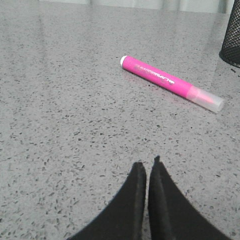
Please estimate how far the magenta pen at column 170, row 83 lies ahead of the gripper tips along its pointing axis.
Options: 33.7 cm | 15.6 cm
15.6 cm
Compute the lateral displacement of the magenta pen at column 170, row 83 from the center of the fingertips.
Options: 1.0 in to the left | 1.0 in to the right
1.0 in to the right
